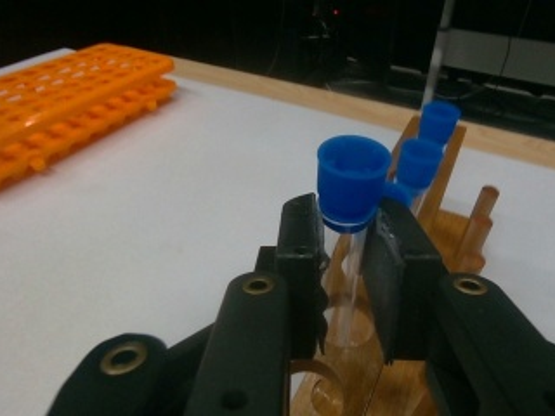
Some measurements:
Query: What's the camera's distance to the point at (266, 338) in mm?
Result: 57 mm from the camera.
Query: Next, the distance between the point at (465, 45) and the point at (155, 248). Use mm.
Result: It comes to 1598 mm.
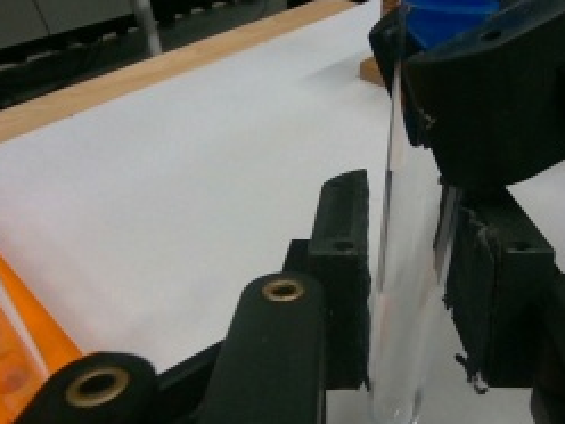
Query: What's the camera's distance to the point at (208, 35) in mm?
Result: 2230 mm from the camera.
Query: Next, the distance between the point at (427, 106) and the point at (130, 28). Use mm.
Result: It comes to 2364 mm.
